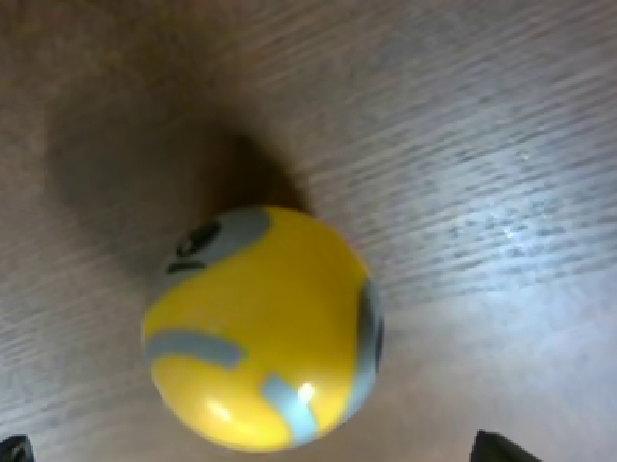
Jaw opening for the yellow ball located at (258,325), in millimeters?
About 50 mm
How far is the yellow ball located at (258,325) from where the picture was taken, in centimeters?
About 9.9 cm
